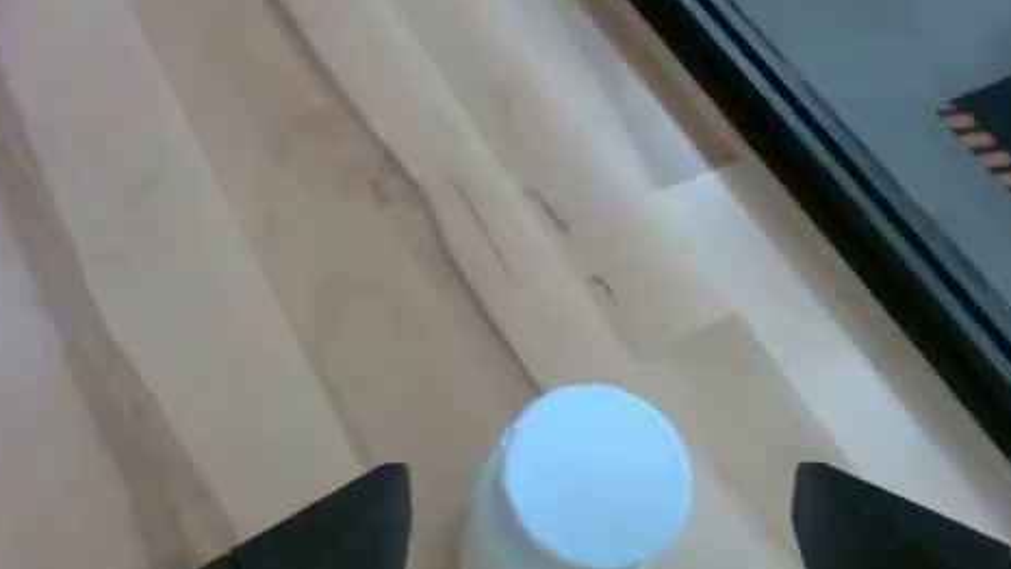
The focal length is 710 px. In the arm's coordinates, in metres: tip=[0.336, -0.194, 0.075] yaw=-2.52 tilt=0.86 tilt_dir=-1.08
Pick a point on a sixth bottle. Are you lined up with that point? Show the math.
Sixth bottle: at (580, 491)
Where the gripper would land if lowered straight down: (598, 535)
Error right in the picture ≈ -0.003 m
Error up in the picture ≈ 0.007 m
Picture right, in the arm's axes = (cos(yaw), sin(yaw)) = (cos(-2.52), sin(-2.52)) = (-0.813, -0.582)
Picture up, in the arm's axes = (-sin(yaw), cos(yaw)) = (0.582, -0.813)
Move = error right · picture right + error up · picture up = -0.003 · (-0.813, -0.582) + 0.007 · (0.582, -0.813) = (0.007, -0.004) m
Goal = tip + move = (0.336, -0.194) + (0.007, -0.004) = (0.343, -0.198) m
Length of the move = √(0.007² + (-0.004)²) = 0.008 m
Lined up (within 0.02 m)? 0.008 < 0.02, so yes
